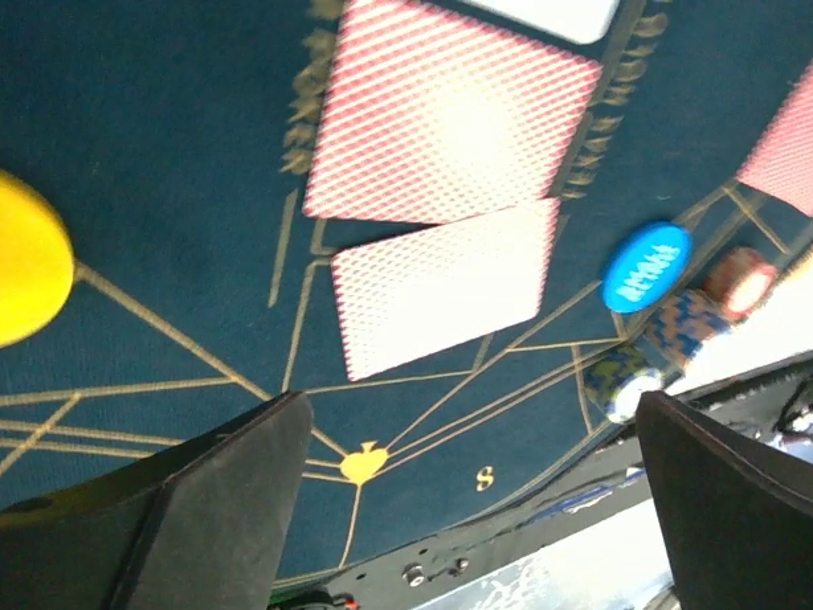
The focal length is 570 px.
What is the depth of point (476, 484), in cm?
31.4
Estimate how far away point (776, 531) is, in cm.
8.0
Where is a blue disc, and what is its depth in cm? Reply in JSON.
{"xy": [652, 258], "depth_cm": 27.3}
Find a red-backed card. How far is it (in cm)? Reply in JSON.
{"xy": [456, 98], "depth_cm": 17.2}
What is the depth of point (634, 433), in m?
0.433
